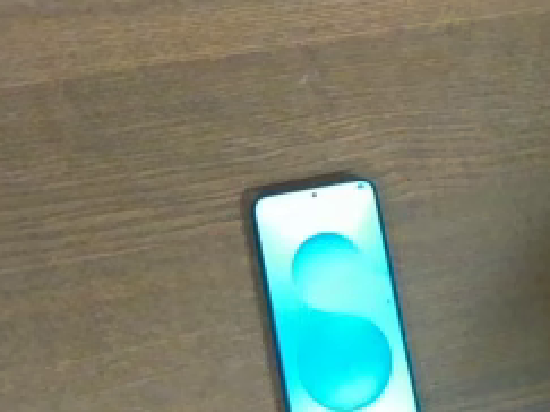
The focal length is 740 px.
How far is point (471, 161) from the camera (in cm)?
47.1
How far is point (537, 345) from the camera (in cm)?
45.8
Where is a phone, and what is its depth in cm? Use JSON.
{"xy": [347, 379], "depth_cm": 42.0}
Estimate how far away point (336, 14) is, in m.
0.47
